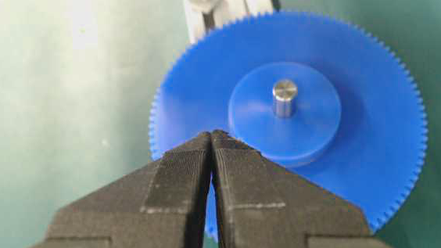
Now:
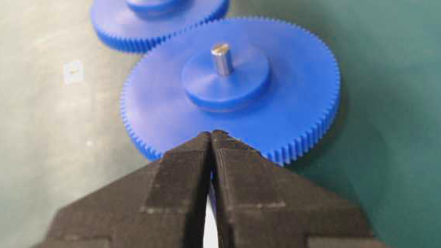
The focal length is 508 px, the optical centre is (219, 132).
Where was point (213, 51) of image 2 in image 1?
[274, 91]
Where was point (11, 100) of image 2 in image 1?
[11, 59]
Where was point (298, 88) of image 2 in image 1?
[375, 146]
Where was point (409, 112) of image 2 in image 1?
out of view
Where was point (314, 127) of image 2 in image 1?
[391, 215]
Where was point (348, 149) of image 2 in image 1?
[415, 206]
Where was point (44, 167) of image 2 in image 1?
[50, 167]
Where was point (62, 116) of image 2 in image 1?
[72, 94]
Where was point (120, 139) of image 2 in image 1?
[141, 142]
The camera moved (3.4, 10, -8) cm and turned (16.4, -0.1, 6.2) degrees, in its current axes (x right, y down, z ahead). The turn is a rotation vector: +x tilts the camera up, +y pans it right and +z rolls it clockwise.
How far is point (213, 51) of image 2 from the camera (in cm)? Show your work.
In image 1: (274, 91)
Lens distortion: small
Corrected for the turn = (274, 91) rotated by (-16.4, 0.1, -6.2) degrees = (279, 232)
Shift in y = 232 - 51 = 181 px
Pixels from centre = 232 - 132 = 100 px
Depth = (focal length × move down - pixels from centre × move ahead) / shift = (508 × 10 - 100 × (-8)) / 181 = (5080 - (-800)) / 181 = 5880 / 181 = 32.5 cm
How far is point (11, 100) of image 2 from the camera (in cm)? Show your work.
In image 1: (11, 59)
Lens distortion: small
Corrected for the turn = (11, 59) rotated by (-16.4, 0.1, -6.2) degrees = (12, 228)
Shift in y = 228 - 100 = 128 px
Pixels from centre = 228 - 132 = 96 px
Depth = (focal length × move down - pixels from centre × move ahead) / shift = (508 × 10 - 96 × (-8)) / 128 = (5080 - (-768)) / 128 = 5848 / 128 = 45.7 cm
